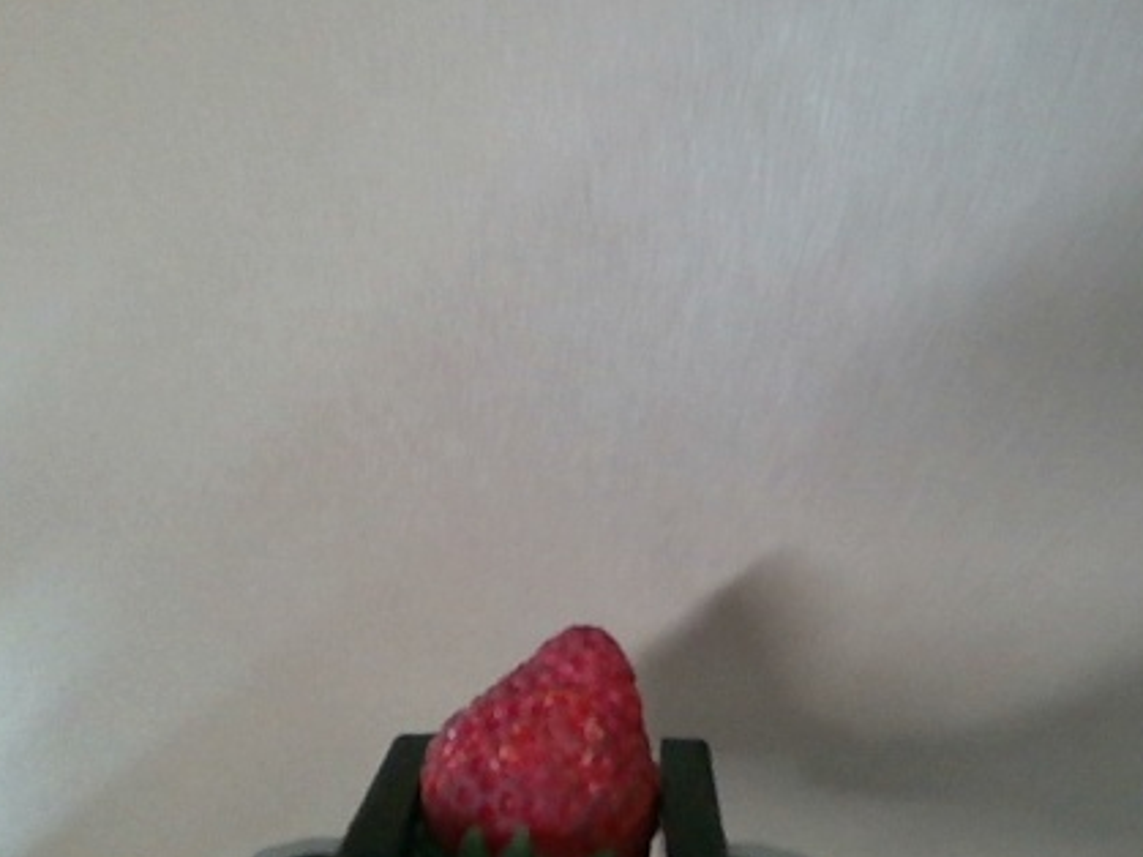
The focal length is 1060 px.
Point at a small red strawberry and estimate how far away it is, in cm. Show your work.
Pixel: (541, 773)
Endpoints: (421, 786), (658, 786)
Span in pixels = 658 - 421 = 237 px
Physical span ≈ 3.1 cm
Depth = focal length * physical span / span in pixels = 1060 * 3.1 / 237 = 13.9 cm
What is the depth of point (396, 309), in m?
0.196
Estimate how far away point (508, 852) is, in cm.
13.1
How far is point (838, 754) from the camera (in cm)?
17.4
